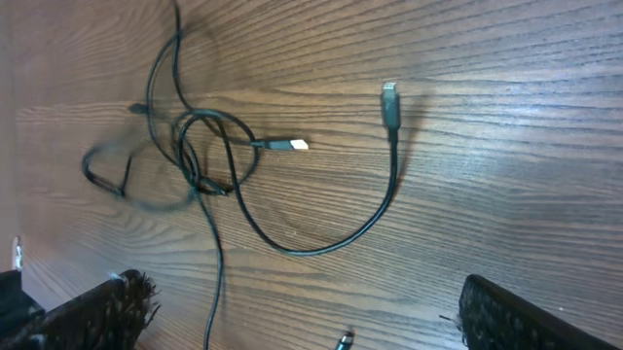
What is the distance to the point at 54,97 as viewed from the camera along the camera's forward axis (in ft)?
1.910

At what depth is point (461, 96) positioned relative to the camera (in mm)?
210

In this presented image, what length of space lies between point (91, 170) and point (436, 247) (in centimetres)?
53.2

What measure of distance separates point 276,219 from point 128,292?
0.731 feet

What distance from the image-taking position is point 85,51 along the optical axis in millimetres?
504

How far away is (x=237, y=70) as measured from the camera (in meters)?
0.322

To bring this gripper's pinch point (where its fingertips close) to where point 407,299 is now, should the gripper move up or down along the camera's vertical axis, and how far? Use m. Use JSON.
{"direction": "down", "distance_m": 0.060}

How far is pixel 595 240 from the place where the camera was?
0.176m

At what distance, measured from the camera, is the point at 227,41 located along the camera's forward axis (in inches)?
12.90

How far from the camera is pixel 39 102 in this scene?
623 millimetres

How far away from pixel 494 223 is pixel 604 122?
0.263 ft

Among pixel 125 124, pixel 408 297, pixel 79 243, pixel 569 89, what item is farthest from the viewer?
pixel 79 243

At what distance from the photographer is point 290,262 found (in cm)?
29.6

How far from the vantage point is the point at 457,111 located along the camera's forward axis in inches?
8.35

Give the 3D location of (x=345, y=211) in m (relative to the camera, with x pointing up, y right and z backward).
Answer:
(-0.032, 0.030, -0.262)

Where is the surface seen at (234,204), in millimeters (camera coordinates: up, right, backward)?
(-33, -79, -334)

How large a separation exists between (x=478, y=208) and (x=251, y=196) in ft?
0.666

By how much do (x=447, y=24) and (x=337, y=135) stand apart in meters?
0.111

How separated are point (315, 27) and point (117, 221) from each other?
40.9cm

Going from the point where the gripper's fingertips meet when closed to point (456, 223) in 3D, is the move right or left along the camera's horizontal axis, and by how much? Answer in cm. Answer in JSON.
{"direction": "right", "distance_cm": 10.1}

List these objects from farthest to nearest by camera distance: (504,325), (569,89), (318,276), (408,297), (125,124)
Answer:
(125,124) → (318,276) → (408,297) → (569,89) → (504,325)

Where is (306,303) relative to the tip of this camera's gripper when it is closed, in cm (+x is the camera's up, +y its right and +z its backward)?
(-8.5, -0.2, -19.4)

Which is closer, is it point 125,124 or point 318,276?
point 318,276

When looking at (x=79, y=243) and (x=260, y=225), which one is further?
(x=79, y=243)

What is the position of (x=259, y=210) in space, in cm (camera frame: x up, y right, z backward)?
(-3.7, -4.9, -31.4)

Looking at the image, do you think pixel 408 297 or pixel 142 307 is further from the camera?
pixel 408 297

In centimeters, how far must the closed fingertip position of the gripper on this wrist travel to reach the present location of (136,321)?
4.8
